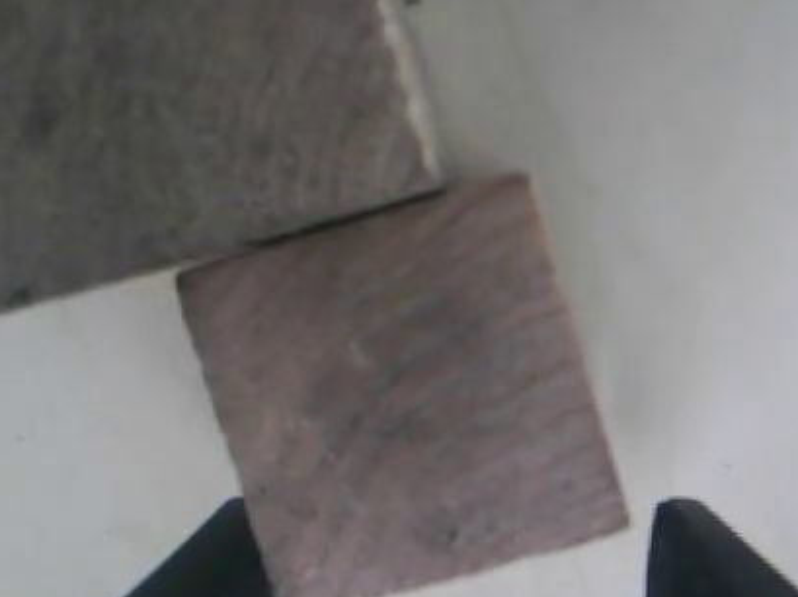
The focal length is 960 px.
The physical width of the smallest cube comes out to 3.8 cm.
